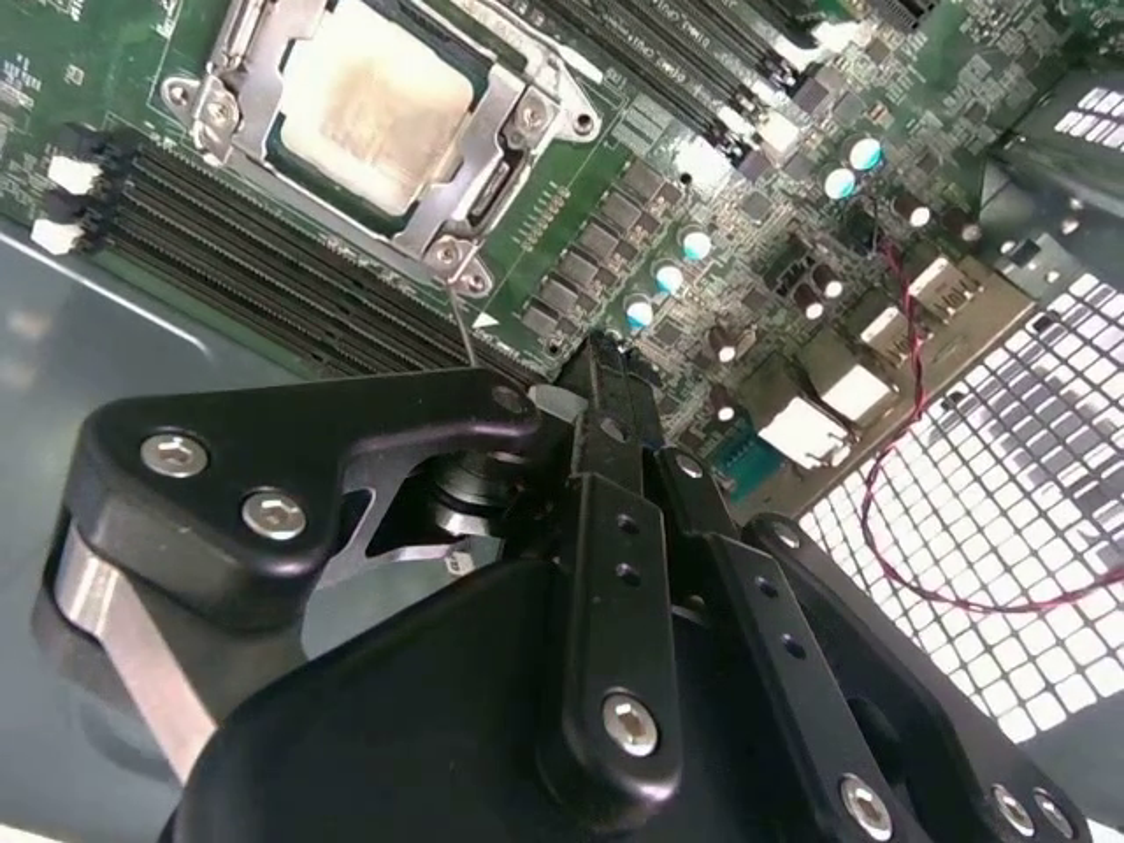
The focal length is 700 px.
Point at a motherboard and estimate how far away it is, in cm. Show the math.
Location: (680, 176)
Endpoints: (44, 251), (979, 251)
Size in pixels = 979 - 44 = 935 px
Physical size ~ 26.3 cm
Depth = focal length * physical size / size in pixels = 700 * 26.3 / 935 = 19.7 cm
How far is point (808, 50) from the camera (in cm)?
17.0
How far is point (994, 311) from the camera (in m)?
0.184
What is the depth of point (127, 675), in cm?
6.9
